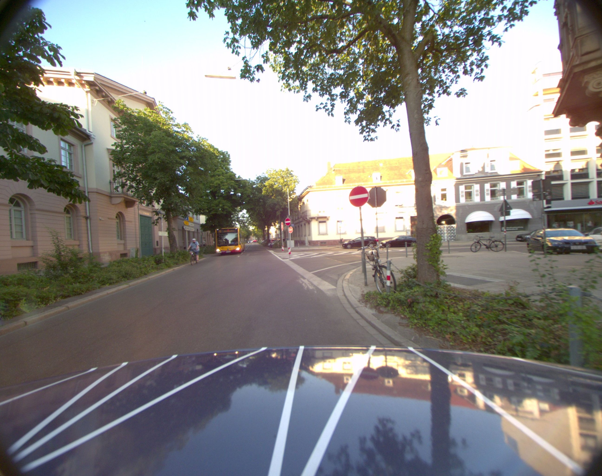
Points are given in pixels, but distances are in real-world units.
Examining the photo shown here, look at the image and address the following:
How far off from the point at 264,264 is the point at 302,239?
25.5m

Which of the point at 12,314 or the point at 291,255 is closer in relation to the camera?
the point at 12,314

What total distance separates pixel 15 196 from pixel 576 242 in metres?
28.0

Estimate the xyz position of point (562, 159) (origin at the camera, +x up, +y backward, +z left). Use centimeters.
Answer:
(1002, -2624, -3229)

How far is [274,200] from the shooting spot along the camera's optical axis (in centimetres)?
3027

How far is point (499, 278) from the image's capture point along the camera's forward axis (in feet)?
19.9

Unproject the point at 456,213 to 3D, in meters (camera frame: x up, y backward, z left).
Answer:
(3.54, -28.29, -20.67)

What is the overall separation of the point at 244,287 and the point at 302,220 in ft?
102

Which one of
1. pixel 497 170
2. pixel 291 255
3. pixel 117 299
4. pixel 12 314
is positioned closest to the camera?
pixel 12 314

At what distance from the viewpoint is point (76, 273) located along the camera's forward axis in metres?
8.43

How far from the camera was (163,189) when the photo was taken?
580 inches

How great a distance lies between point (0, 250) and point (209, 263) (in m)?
9.55

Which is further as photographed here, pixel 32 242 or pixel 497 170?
pixel 497 170

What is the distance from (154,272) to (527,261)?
1776 centimetres

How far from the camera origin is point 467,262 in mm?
9431

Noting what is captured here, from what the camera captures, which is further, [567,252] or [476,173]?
[476,173]

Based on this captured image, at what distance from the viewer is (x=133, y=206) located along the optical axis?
748 inches

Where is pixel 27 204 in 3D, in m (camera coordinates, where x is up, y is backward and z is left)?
(1.96, -11.49, 14.94)

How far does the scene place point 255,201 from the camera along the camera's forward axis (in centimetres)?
3276

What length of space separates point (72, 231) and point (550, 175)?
162ft

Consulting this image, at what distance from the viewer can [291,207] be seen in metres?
32.1

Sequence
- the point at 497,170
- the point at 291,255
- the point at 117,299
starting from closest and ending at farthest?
the point at 117,299 < the point at 291,255 < the point at 497,170

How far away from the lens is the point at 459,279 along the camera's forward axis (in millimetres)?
6281
